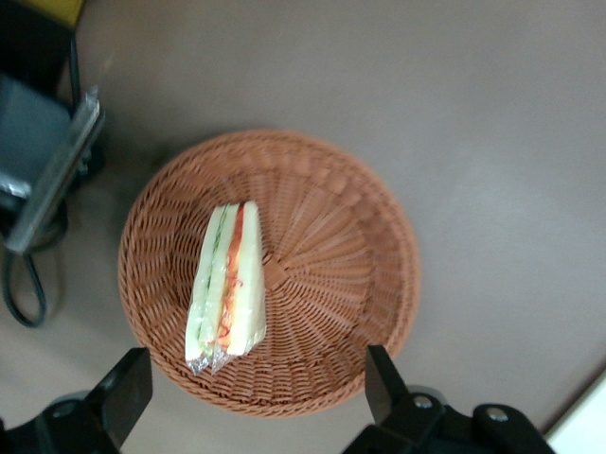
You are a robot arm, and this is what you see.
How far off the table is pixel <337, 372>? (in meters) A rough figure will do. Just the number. 0.04
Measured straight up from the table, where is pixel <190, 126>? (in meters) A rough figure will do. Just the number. 0.00
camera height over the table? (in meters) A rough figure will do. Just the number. 0.39
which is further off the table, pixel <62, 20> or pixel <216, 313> pixel <216, 313>
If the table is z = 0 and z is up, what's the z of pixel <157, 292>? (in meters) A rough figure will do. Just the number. 0.03
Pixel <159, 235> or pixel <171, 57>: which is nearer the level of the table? pixel <171, 57>
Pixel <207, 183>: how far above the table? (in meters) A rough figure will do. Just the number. 0.02
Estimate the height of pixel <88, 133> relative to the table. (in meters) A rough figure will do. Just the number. 0.08
